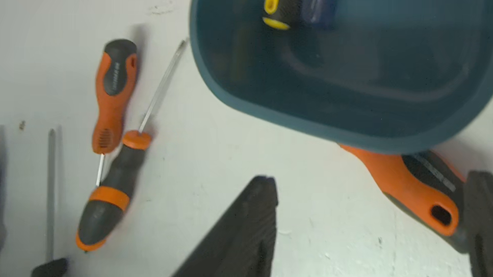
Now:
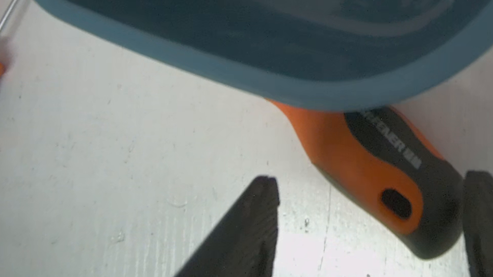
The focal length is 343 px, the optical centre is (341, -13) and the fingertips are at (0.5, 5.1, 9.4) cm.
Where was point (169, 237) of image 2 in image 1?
[281, 258]
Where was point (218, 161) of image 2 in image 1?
[313, 198]
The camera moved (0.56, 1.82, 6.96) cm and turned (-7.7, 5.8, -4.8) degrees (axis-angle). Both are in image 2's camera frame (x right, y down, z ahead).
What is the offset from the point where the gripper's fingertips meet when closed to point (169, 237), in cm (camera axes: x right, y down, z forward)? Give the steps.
Match in image 1: (281, 258)
Lens distortion: small
Corrected for the turn = (281, 258) rotated by (7.7, -5.8, 4.8) degrees = (232, 189)
Parallax in x = 232 − 169 = 63 px
Pixels from centre = 232 − 341 = -109 px
Depth = (focal length × move right − pixels from centre × move ahead) / parallax = (343 × 0.56 − (-109) × 6.96) / 63 = (192.08 − (-758.64)) / 63 = 950.72 / 63 = 15.1 cm
Right of the camera ≈ -7.6 cm
Down from the camera ≈ 10.3 cm
Offset = (right, down, depth) − fingertips = (-7.6, 10.3, 15.1) − (0.5, 5.1, 9.4) = (-8.1, 5.2, 5.7) cm
Between the fingers? no
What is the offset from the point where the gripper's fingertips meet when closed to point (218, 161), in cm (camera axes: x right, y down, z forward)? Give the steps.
Match in image 1: (313, 198)
Lens distortion: small
Corrected for the turn = (313, 198) rotated by (7.7, -5.8, 4.8) degrees = (266, 137)
Parallax in x = 266 − 218 = 48 px
Pixels from centre = 266 − 341 = -75 px
Depth = (focal length × move right − pixels from centre × move ahead) / parallax = (343 × 0.56 − (-75) × 6.96) / 48 = (192.08 − (-522)) / 48 = 714.08 / 48 = 14.9 cm
Right of the camera ≈ -5.4 cm
Down from the camera ≈ 7.1 cm
Offset = (right, down, depth) − fingertips = (-5.4, 7.1, 14.9) − (0.5, 5.1, 9.4) = (-5.9, 2.0, 5.5) cm
Between the fingers? no
